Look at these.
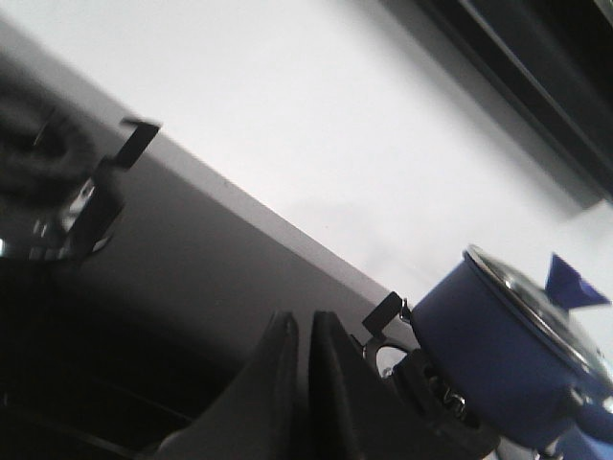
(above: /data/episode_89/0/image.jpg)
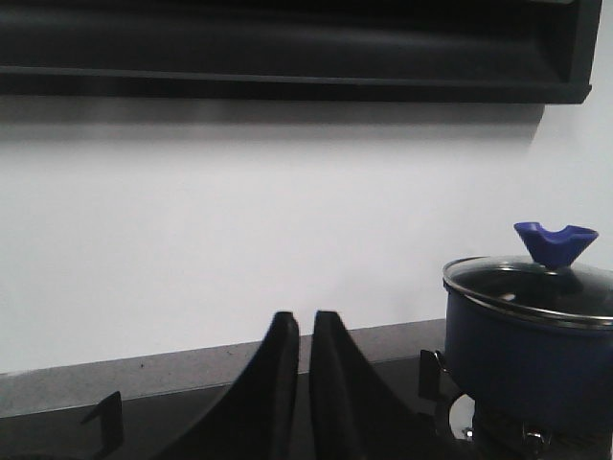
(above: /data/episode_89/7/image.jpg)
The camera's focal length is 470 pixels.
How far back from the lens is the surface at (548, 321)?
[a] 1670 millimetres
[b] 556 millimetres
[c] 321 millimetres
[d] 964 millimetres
c
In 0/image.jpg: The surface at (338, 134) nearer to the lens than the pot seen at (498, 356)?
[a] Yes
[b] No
b
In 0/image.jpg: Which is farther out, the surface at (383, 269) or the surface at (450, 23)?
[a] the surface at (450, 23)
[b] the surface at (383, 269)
b
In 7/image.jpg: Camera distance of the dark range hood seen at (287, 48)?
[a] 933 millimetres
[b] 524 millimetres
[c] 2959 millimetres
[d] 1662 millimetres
b
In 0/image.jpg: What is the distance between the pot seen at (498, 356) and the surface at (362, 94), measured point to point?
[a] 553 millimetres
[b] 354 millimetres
b
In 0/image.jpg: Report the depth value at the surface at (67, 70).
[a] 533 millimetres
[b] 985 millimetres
a
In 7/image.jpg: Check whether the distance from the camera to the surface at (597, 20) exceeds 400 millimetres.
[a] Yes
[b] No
a
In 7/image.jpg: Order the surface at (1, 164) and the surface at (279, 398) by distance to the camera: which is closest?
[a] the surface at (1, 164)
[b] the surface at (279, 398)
b
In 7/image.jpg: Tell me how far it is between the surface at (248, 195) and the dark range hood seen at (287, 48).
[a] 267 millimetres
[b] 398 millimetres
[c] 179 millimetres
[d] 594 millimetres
c
